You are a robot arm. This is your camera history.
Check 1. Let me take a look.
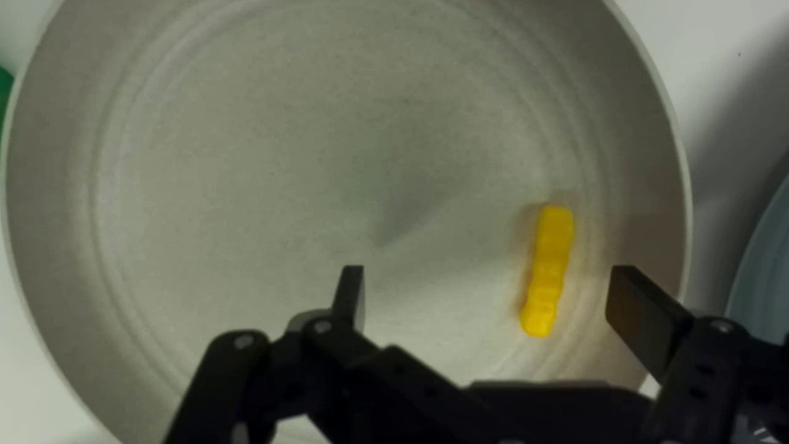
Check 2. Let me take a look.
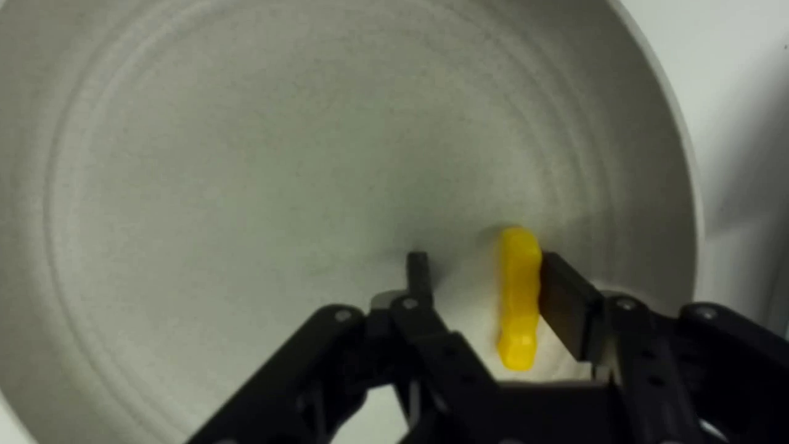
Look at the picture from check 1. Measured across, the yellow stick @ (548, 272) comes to 1.2 cm.
